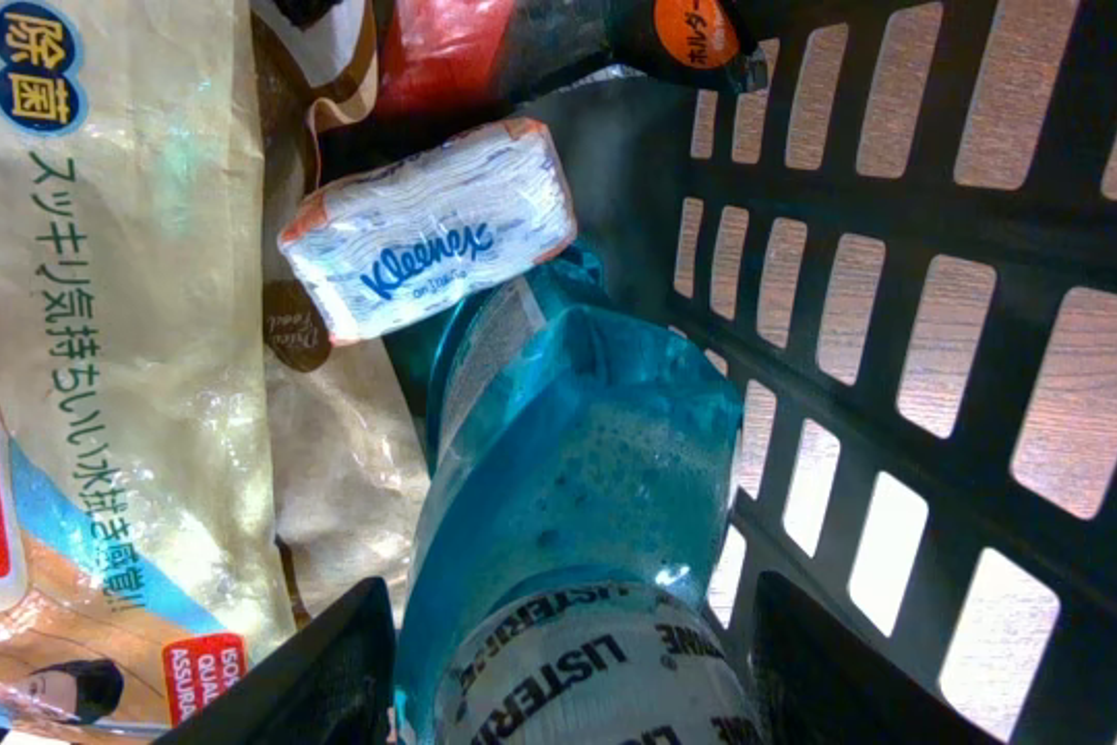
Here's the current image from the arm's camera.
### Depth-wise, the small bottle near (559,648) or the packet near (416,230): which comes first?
The small bottle, by the look of it.

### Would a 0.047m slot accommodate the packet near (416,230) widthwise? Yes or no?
yes

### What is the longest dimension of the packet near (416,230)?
59mm end to end.

